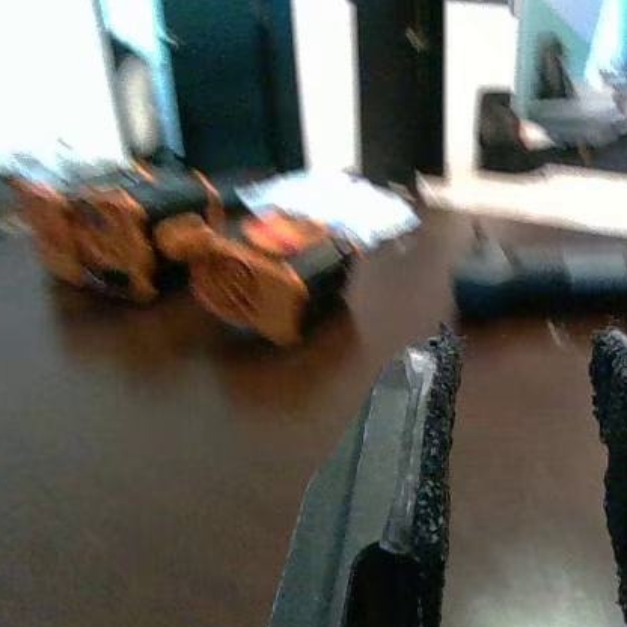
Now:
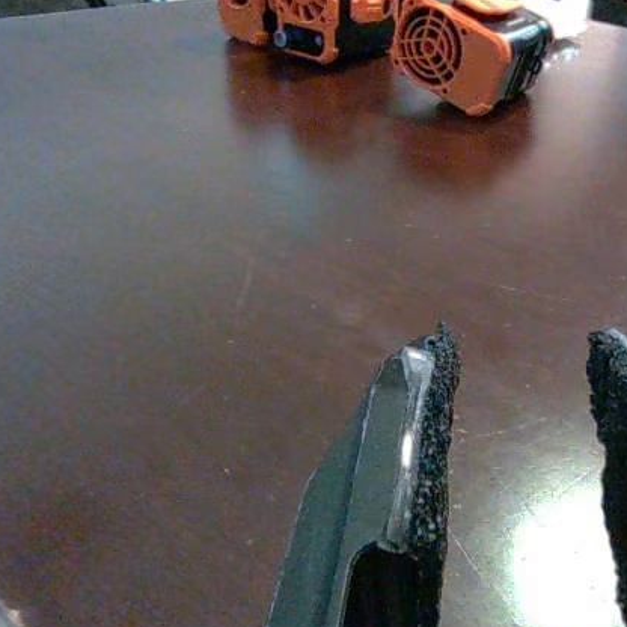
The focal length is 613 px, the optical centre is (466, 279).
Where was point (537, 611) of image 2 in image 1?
out of view
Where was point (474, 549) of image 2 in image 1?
out of view
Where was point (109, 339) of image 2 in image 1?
out of view
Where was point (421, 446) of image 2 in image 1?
on the gripper
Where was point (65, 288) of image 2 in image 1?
out of view
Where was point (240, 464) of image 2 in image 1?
out of view
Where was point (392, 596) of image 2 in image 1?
on the gripper
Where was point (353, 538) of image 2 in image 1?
on the gripper
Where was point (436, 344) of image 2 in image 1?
on the gripper
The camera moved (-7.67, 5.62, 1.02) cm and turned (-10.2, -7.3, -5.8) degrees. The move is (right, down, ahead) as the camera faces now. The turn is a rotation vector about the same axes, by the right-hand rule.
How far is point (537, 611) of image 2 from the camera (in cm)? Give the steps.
In image 1: out of view, so can't triangulate
Estimated depth ≈ 13.2 cm
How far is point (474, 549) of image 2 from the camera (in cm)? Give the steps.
In image 1: out of view, so can't triangulate
Estimated depth ≈ 14.4 cm
